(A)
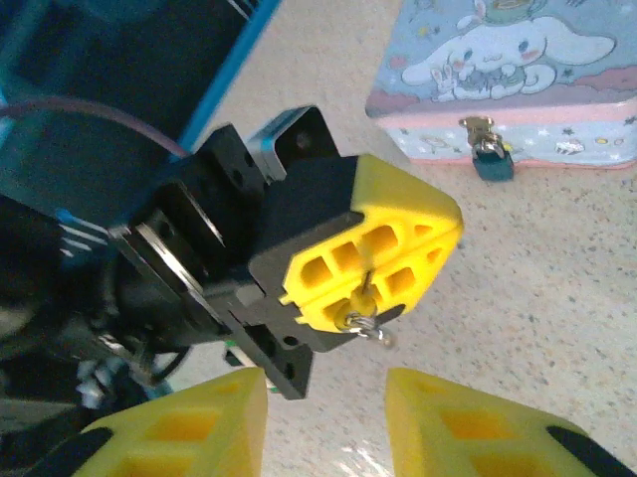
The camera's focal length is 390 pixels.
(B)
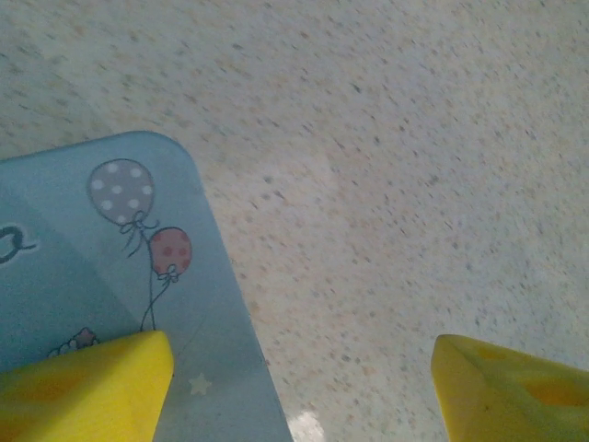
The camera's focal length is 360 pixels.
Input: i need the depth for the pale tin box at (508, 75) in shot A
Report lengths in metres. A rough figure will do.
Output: 0.24
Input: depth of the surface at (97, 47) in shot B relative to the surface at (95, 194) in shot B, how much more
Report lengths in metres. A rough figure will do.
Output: 0.07
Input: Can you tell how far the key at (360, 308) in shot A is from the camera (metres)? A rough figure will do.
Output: 0.13
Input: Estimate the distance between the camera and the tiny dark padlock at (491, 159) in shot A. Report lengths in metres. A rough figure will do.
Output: 0.28
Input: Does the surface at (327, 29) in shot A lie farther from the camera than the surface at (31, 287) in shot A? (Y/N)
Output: Y
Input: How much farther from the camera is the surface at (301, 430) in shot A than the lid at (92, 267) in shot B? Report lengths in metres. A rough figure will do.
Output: 0.24
